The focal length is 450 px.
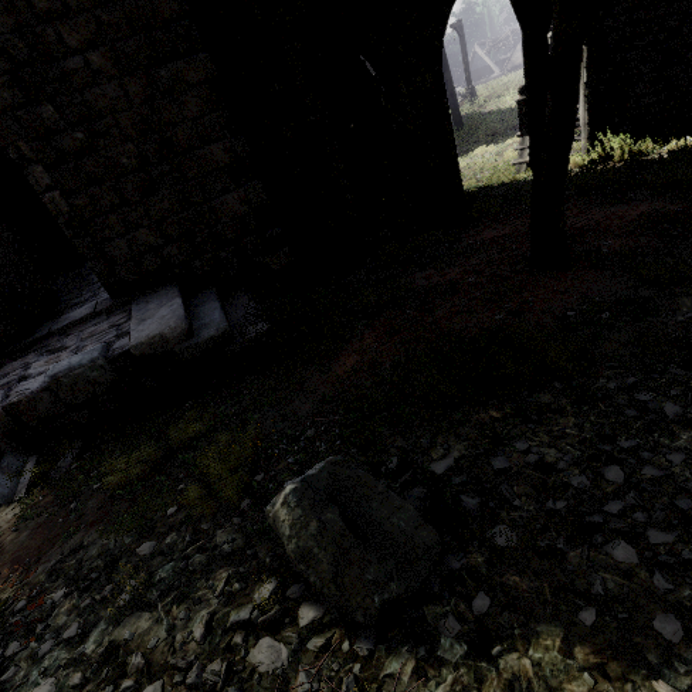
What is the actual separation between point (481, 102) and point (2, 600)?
109 feet

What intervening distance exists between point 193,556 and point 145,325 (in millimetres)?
4198

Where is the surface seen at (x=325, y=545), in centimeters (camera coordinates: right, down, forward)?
(-12, 121, 271)

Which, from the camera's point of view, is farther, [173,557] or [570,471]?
[173,557]

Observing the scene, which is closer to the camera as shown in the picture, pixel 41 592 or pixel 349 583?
pixel 349 583

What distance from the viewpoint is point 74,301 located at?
995 cm

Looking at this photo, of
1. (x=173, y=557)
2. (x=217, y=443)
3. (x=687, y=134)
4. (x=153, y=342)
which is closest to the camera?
(x=173, y=557)

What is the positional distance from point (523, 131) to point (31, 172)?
42.5ft

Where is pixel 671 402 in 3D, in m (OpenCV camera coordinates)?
(2.78, 0.48, 3.66)

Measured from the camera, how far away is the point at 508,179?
502 inches

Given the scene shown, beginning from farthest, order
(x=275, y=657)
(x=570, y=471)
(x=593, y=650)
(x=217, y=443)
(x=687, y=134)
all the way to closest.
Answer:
(x=687, y=134) → (x=217, y=443) → (x=570, y=471) → (x=275, y=657) → (x=593, y=650)

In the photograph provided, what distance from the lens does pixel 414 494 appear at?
3646 millimetres

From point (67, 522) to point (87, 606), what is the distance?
1553mm

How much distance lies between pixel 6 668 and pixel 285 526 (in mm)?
2716

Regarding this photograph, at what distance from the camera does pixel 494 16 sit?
57.8 m

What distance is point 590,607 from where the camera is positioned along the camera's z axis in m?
2.46

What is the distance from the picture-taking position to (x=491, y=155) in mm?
17976

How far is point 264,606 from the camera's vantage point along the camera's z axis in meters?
3.14

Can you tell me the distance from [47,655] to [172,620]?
103 cm

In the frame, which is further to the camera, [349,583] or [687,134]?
[687,134]

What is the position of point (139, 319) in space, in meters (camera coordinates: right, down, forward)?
(-3.22, -0.39, 7.43)

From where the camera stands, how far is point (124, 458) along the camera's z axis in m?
5.93

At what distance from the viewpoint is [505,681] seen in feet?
7.53
